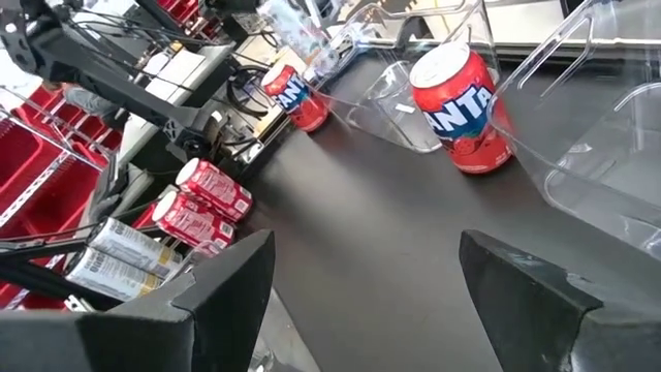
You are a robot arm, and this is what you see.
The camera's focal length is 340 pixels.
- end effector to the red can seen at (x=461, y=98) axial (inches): 7.6
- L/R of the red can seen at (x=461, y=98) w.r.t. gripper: right
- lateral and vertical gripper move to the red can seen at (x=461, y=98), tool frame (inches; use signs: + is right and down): (3.7, -1.1)
